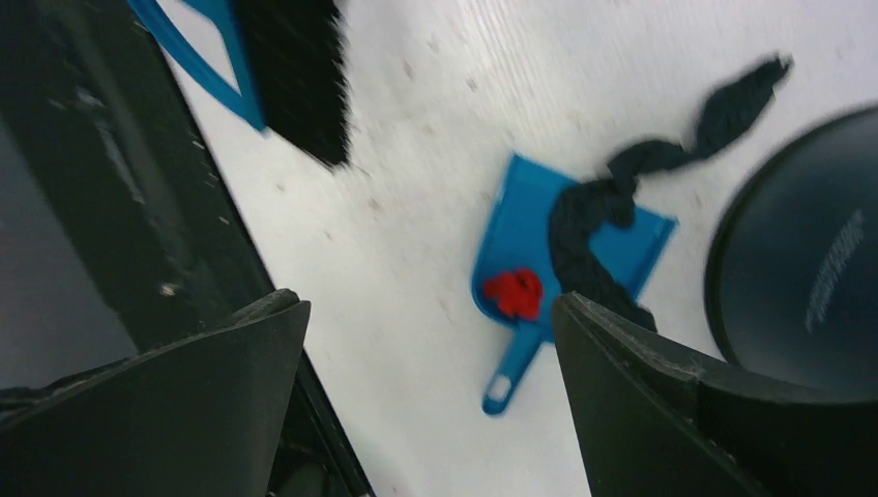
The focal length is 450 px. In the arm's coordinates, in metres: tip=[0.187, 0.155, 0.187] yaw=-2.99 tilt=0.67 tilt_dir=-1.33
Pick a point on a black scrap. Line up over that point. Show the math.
Black scrap: at (595, 201)
Spot straight below the gripper: (447, 220)
Gap right in the image ≈ 0.099 m
Gap up in the image ≈ 0.018 m
Image right, in the arm's axes = (cos(yaw), sin(yaw)) = (cos(-2.99), sin(-2.99)) = (-0.989, -0.151)
Image up, in the arm's axes = (-sin(yaw), cos(yaw)) = (0.151, -0.989)
Move = gap right · image right + gap up · image up = 0.099 · (-0.989, -0.151) + 0.018 · (0.151, -0.989) = (-0.095, -0.033) m
Goal = tip + move = (0.187, 0.155) + (-0.095, -0.033) = (0.092, 0.122) m
Length of the move = √((-0.095)² + (-0.033)²) = 0.101 m
Lined up before moving (within 0.02 m)? 0.101 ≥ 0.02, so no
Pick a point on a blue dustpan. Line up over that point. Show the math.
Blue dustpan: at (626, 249)
Spot straight below the gripper: (447, 220)
Gap right in the image ≈ 0.130 m
Gap up in the image ≈ -0.018 m
Image right, in the arm's axes = (cos(yaw), sin(yaw)) = (cos(-2.99), sin(-2.99)) = (-0.989, -0.151)
Image up, in the arm's axes = (-sin(yaw), cos(yaw)) = (0.151, -0.989)
Move = gap right · image right + gap up · image up = 0.130 · (-0.989, -0.151) + (-0.018) · (0.151, -0.989) = (-0.131, -0.002) m
Goal = tip + move = (0.187, 0.155) + (-0.131, -0.002) = (0.056, 0.153) m
Length of the move = √((-0.131)² + (-0.002)²) = 0.131 m
Lined up before moving (within 0.02 m)? 0.131 ≥ 0.02, so no
